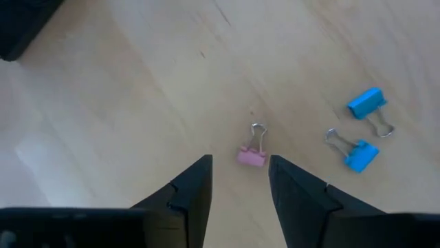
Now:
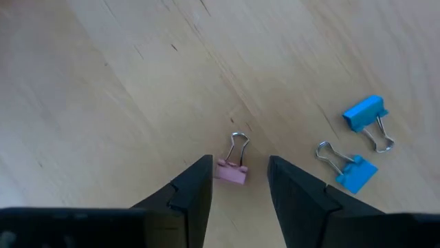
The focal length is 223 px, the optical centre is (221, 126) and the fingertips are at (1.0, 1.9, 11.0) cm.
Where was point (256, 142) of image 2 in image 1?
[273, 131]
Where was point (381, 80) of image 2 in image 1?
[381, 74]
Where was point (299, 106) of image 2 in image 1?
[309, 99]
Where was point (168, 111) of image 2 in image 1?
[198, 108]
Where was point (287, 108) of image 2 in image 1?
[299, 101]
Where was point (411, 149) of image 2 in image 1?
[411, 134]
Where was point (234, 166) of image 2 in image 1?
[254, 152]
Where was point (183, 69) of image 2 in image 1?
[210, 72]
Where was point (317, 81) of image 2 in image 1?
[324, 78]
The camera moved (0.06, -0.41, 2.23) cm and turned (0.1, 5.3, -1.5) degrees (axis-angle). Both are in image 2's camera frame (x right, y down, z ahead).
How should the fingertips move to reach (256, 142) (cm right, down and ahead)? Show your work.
Match in image 1: (273, 131)
Lens distortion: small
Without the rotation = (273, 131) rotated by (-0.1, -5.3, 1.5) degrees = (252, 132)
Parallax in y = 132 - 142 = -10 px
Pixels from centre = 132 - 126 = 6 px
Depth = (focal length * move down - pixels from centre * move ahead) / parallax = (223 * (-0.41) - 6 * 2.23) / (-10) = (-91.43 - 13.38) / (-10) = -104.81 / (-10) = 10.5 cm
Right of the camera = (x - centre x) * depth / focal length = (256 - 221) * 10.5 / 223 = 1.6 cm
Down from the camera = (y - centre y) * depth / focal length = (142 - 126) * 10.5 / 223 = 0.8 cm
From the fingertips = (right, down, depth) - fingertips = (1.6, 0.8, 10.5) - (1.0, 1.9, 11.0) = (0.6, -1.1, -0.5) cm
Between the fingers? maybe
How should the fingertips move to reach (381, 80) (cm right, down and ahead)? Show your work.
Match in image 1: (381, 74)
Lens distortion: small
Without the rotation = (381, 74) rotated by (-0.1, -5.3, 1.5) degrees = (353, 81)
Parallax in x = 353 - 381 = -28 px
Pixels from centre = 353 - 221 = 132 px
Depth = (focal length * move right - pixels from centre * move ahead) / parallax = (223 * 0.06 - 132 * 2.23) / (-28) = (13.38 - 294.36) / (-28) = -280.98 / (-28) = 10.0 cm
Right of the camera = (x - centre x) * depth / focal length = (381 - 221) * 10.0 / 223 = 7.2 cm
Down from the camera = (y - centre y) * depth / focal length = (80 - 126) * 10.0 / 223 = -2.1 cm
From the fingertips = (right, down, depth) - fingertips = (7.2, -2.1, 10.0) - (1.0, 1.9, 11.0) = (6.2, -4.0, -1.0) cm
Between the fingers? no
